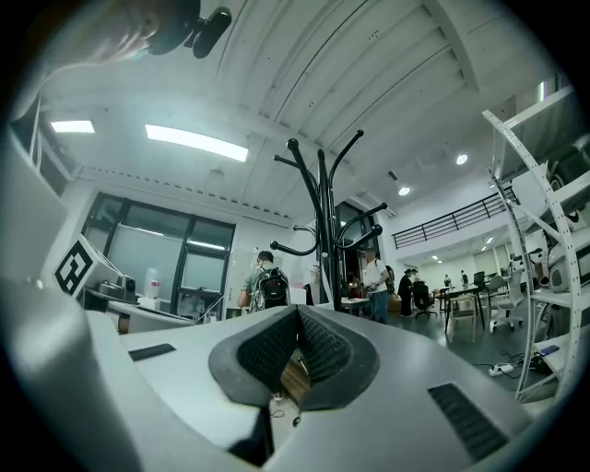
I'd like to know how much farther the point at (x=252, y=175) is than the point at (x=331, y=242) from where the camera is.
approx. 174 centimeters
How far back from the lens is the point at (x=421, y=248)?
approx. 449 centimeters
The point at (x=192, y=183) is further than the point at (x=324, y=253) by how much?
approx. 186 centimeters
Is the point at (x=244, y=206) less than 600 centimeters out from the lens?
yep
